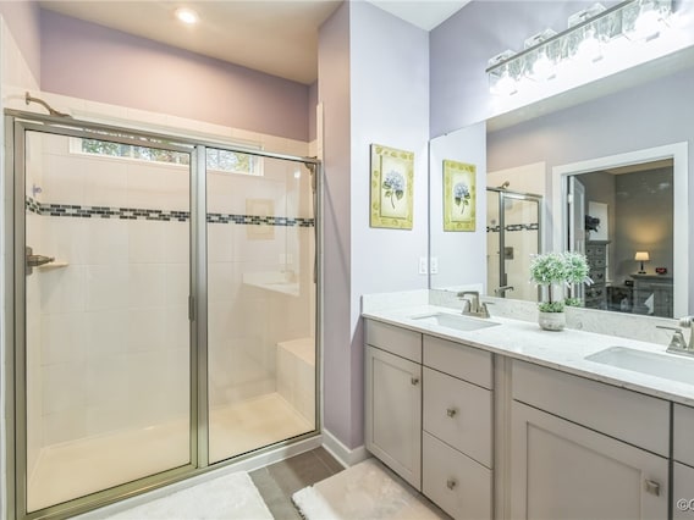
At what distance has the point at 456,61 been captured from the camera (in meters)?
2.15

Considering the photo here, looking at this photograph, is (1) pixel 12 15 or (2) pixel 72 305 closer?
(1) pixel 12 15

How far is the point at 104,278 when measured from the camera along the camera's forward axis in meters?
2.30

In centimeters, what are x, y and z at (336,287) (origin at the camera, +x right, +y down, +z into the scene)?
(-6, 17, 215)

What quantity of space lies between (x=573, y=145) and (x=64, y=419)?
3.28 metres

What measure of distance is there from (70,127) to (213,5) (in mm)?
1136

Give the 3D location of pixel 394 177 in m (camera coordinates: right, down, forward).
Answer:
(0.30, -0.52, 2.15)

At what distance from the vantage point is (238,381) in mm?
2552

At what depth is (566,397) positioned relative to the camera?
109cm

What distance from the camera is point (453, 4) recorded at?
81.2 inches

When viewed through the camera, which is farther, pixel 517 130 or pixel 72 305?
pixel 72 305

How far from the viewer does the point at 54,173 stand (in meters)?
2.15

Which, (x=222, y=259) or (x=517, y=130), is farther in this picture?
(x=222, y=259)

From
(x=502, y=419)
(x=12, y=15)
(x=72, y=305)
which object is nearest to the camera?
(x=502, y=419)

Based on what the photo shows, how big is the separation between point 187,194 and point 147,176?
0.44 meters

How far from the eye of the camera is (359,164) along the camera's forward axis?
80.5 inches

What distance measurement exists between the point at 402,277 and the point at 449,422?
0.94 meters

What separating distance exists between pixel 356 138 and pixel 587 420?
1.71 meters

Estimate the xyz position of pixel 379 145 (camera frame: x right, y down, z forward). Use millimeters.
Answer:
(202, -696, 2100)

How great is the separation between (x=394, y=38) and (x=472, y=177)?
1.01 meters

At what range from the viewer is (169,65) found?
2.58m

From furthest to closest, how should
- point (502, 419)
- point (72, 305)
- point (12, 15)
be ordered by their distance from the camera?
point (72, 305)
point (12, 15)
point (502, 419)

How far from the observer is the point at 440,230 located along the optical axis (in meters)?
2.29
